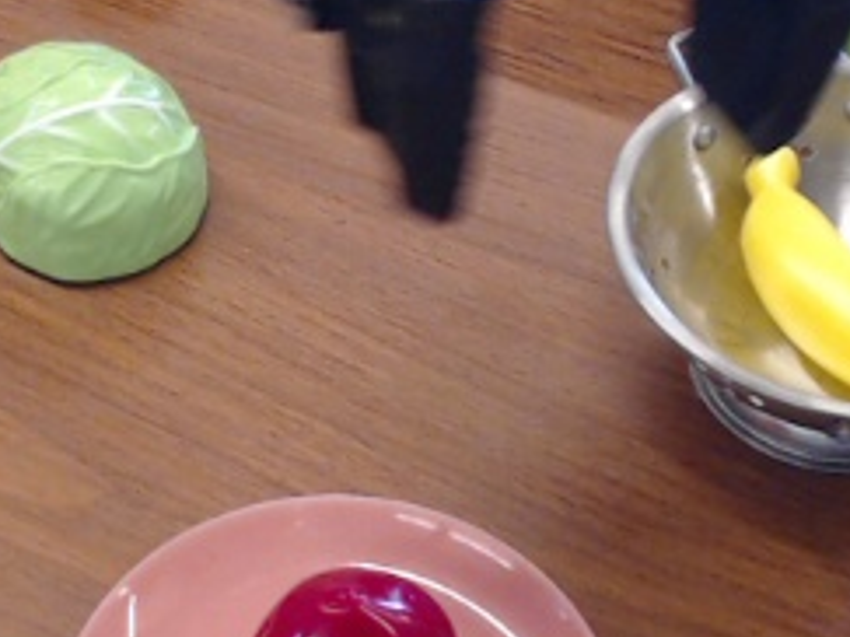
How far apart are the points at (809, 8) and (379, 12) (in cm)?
6.8
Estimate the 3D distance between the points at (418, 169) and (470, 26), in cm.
2.8
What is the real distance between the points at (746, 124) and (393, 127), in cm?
6.6
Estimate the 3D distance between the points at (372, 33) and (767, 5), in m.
0.07
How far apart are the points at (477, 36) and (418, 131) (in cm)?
1.8
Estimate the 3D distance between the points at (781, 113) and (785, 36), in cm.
1.6
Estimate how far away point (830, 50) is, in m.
0.32
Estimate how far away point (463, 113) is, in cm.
30.6
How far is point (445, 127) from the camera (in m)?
0.31
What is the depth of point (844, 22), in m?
0.32
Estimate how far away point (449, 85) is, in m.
0.30
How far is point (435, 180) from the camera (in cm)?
31.6
